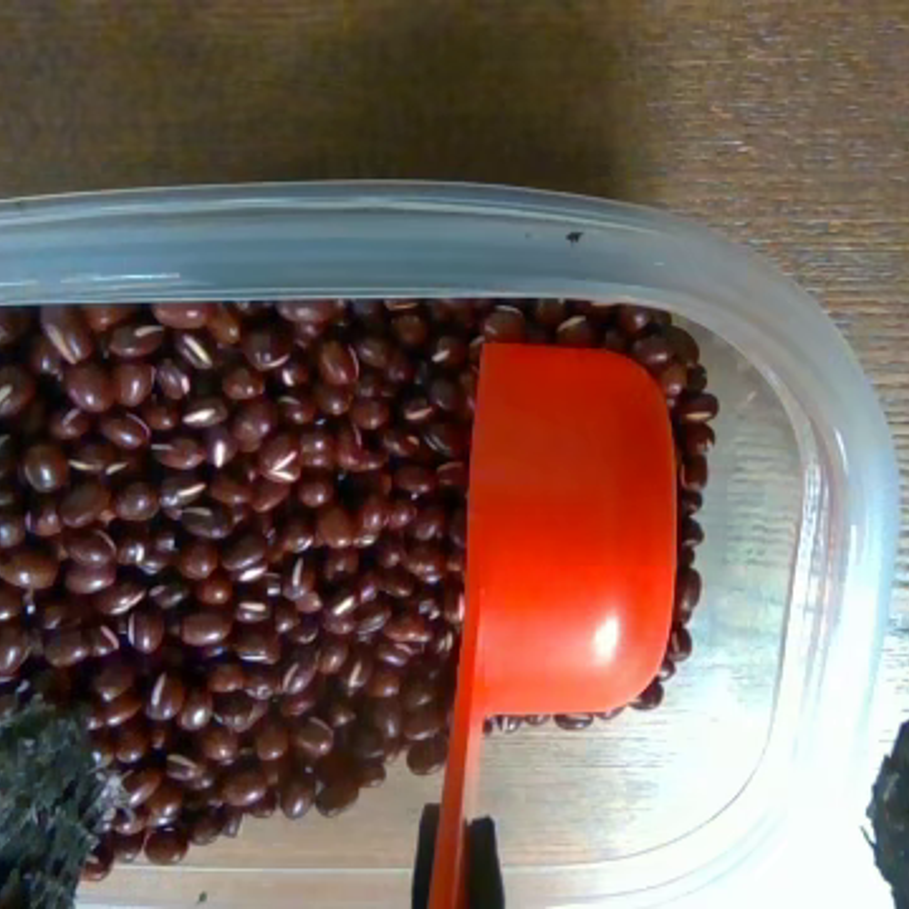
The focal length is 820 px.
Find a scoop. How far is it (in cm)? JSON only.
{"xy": [569, 513], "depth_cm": 11.2}
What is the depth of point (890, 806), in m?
0.094
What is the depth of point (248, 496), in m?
0.124
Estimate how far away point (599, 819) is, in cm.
22.2
